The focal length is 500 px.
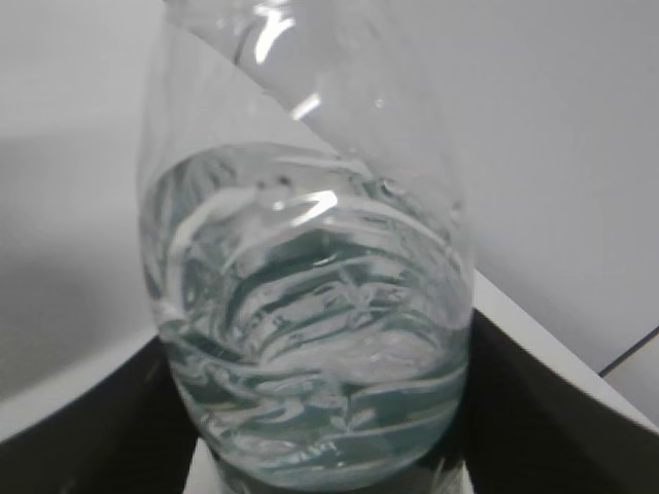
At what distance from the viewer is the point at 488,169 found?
0.37 metres

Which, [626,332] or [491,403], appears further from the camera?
[626,332]

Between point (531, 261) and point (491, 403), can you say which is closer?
point (491, 403)

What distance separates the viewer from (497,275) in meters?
0.39

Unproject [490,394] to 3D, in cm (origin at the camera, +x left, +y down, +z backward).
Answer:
(-2.9, 3.0, -9.2)

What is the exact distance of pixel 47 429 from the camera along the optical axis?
7.2cm

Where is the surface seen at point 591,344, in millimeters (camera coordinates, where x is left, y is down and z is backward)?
(-183, 81, -359)

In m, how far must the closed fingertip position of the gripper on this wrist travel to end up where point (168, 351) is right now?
0.04

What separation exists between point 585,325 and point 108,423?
1.168 feet

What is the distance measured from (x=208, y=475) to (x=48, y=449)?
151 mm

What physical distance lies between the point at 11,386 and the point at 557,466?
0.20 m

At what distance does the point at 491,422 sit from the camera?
0.09m

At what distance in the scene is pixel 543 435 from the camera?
72mm

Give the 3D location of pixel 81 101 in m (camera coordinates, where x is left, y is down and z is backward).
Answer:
(0.170, -0.087, -0.347)

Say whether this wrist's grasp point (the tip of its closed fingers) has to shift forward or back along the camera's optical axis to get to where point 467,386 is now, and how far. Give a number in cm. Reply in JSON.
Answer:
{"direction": "back", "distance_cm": 1.8}

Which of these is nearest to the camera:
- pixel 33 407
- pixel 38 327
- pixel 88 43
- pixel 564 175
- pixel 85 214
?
pixel 33 407

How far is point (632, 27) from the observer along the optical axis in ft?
0.95

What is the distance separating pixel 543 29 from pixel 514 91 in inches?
1.60

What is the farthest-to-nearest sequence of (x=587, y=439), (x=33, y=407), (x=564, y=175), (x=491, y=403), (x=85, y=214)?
(x=564, y=175), (x=85, y=214), (x=33, y=407), (x=491, y=403), (x=587, y=439)

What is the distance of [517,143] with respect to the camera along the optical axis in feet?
1.15

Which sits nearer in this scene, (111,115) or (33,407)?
(33,407)

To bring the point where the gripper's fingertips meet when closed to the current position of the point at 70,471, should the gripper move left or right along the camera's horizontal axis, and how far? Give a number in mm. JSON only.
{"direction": "left", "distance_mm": 30}

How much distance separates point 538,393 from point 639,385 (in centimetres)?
32.7

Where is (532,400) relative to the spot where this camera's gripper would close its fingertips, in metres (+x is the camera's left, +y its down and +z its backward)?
(-0.032, 0.001, 0.042)

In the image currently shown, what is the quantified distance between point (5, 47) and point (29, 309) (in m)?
0.24

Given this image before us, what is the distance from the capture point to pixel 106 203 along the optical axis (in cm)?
28.6

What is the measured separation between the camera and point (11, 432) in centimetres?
18.3
